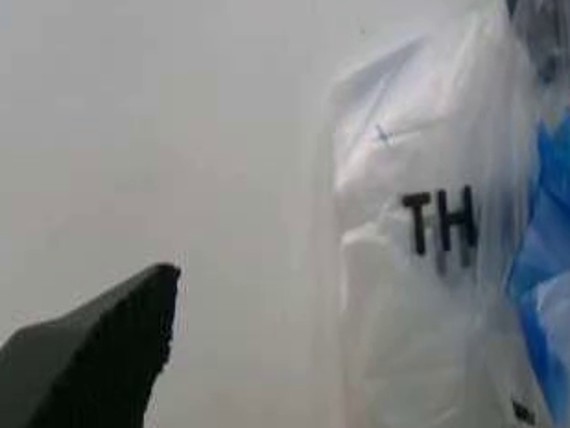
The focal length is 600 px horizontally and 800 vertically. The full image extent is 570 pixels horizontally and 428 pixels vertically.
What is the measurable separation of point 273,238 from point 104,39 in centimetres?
13.5

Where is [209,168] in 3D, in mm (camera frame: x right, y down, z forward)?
(-46, -21, 391)

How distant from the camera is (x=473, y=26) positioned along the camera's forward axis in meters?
0.384

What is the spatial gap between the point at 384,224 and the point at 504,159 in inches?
3.38

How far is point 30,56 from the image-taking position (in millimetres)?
376

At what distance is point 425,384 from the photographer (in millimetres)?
366

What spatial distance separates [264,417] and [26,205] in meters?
0.177

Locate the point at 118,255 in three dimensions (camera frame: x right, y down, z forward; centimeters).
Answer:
(-10.1, 2.0, 38.8)

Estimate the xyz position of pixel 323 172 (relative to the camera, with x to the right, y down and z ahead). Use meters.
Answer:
(0.027, -0.020, 0.399)

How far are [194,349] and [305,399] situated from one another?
7.9 cm

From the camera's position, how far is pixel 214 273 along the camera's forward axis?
0.395 metres

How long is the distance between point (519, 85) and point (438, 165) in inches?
2.66

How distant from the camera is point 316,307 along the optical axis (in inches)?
15.90

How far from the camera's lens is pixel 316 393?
16.01 inches

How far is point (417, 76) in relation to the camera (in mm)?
380

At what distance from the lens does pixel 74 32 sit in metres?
0.378

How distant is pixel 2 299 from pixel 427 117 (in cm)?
27.3

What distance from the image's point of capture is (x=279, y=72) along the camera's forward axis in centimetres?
39.3
